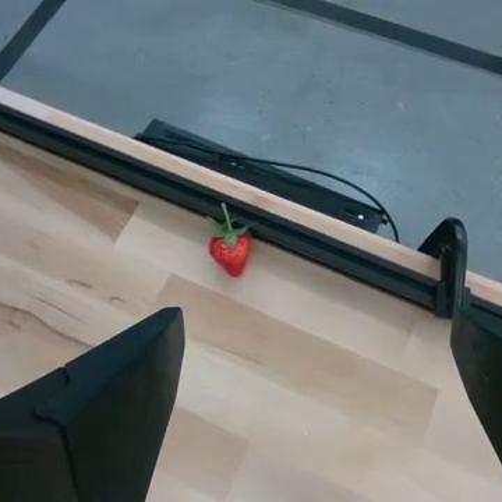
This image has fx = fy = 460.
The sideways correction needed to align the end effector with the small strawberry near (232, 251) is 5 centimetres left.
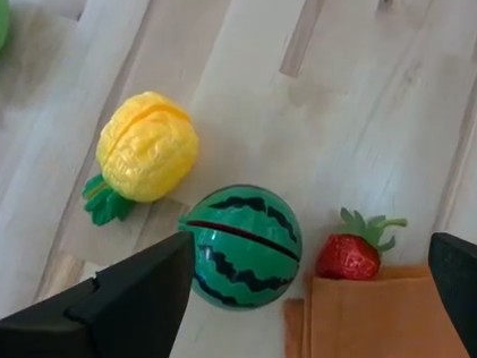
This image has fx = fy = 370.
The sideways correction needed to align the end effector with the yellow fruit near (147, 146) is 8 centimetres left.
